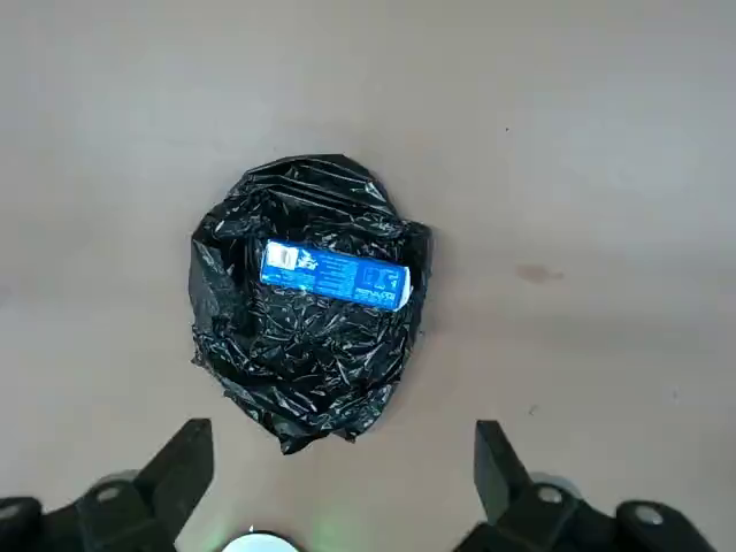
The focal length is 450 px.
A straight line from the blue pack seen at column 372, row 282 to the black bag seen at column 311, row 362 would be 16.6 cm long.
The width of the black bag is 32.6 cm.
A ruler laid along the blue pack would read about 18.5 cm.
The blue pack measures 5.4 cm across.
